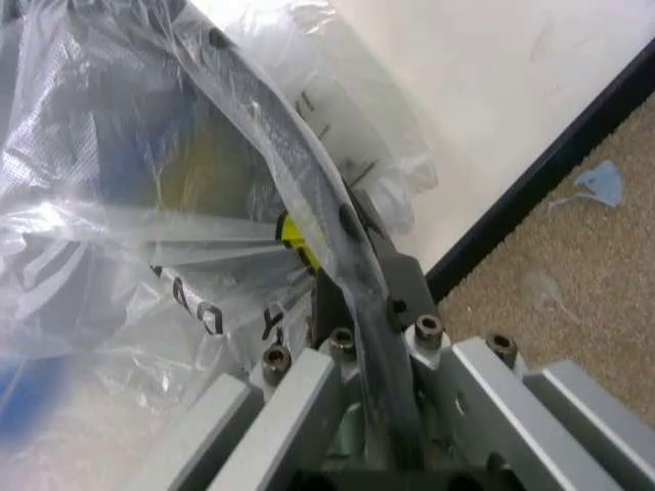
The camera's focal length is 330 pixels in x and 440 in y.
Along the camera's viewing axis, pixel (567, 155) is 428 millimetres out.
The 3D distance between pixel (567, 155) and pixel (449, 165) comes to 169 millimetres.
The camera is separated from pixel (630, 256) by 361 millimetres.
